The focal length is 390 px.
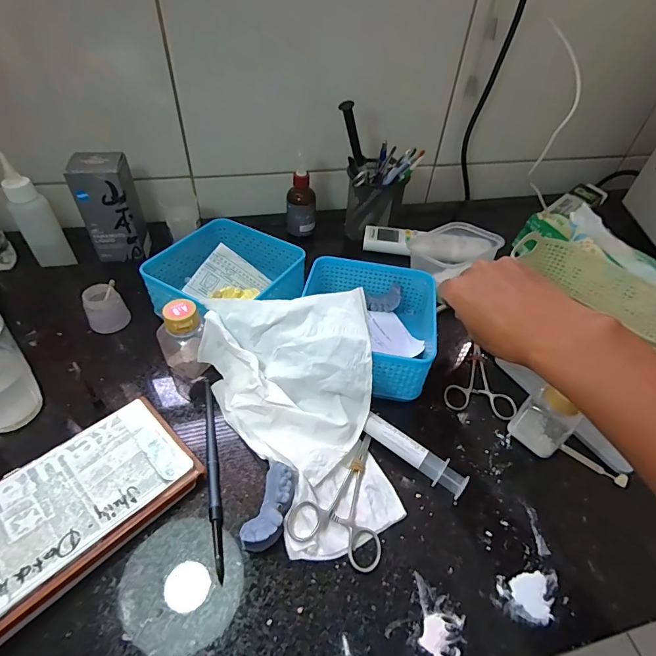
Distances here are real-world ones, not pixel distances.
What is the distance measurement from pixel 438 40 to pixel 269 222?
13.99 inches

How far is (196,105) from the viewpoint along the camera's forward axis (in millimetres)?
551

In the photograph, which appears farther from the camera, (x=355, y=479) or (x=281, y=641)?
(x=355, y=479)

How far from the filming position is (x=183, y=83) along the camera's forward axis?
51.8cm

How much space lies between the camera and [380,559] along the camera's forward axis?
0.925ft

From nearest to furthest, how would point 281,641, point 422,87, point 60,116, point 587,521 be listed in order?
point 281,641, point 587,521, point 422,87, point 60,116

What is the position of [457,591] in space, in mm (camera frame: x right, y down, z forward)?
(90, 183, 272)

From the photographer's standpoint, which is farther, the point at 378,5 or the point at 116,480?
the point at 378,5

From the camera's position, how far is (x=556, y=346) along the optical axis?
0.26 metres

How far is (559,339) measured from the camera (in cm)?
25.9

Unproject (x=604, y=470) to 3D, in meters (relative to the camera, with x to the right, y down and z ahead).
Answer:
(0.238, 0.123, 0.337)

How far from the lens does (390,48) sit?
0.57 metres

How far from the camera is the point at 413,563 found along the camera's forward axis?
282 mm

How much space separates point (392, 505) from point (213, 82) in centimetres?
58.7

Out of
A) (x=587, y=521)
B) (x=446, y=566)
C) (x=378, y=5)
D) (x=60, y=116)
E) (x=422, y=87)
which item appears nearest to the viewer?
(x=446, y=566)

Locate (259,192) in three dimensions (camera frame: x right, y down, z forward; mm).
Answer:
(-125, -250, 722)

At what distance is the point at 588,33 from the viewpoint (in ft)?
1.91

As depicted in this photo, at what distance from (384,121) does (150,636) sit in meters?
0.69

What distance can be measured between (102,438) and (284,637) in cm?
19.8

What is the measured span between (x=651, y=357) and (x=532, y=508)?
158 millimetres

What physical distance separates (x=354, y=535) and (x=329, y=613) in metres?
0.05

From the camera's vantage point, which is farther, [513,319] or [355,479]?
[355,479]

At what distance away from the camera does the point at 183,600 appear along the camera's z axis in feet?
1.78
